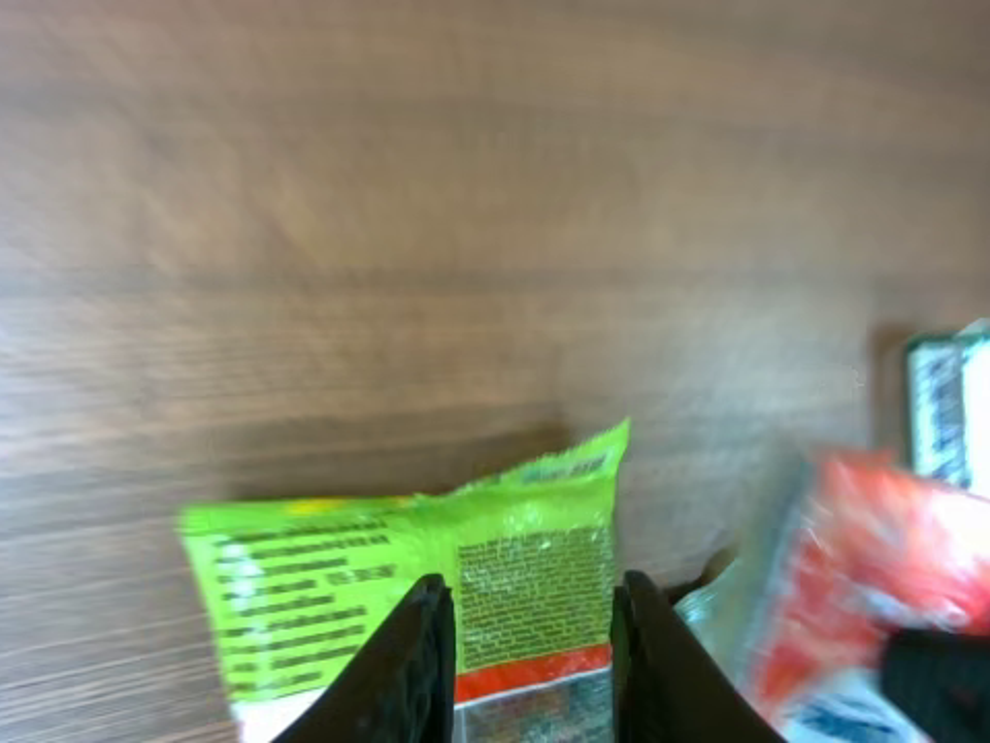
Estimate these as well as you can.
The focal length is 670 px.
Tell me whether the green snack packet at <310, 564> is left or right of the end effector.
Left.
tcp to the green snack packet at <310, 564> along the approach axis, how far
75 millimetres.
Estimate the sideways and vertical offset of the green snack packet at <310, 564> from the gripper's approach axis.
Left 63 millimetres, down 59 millimetres.
